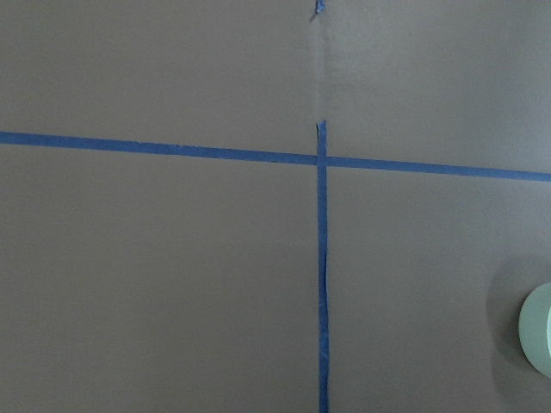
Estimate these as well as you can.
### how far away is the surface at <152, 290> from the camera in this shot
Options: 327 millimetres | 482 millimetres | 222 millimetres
327 millimetres

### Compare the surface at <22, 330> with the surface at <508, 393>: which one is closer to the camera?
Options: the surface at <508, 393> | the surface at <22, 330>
the surface at <22, 330>

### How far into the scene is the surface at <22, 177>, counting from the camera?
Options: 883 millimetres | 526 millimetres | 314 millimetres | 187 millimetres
314 millimetres

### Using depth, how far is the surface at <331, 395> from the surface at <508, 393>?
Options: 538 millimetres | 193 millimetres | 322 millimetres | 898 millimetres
193 millimetres

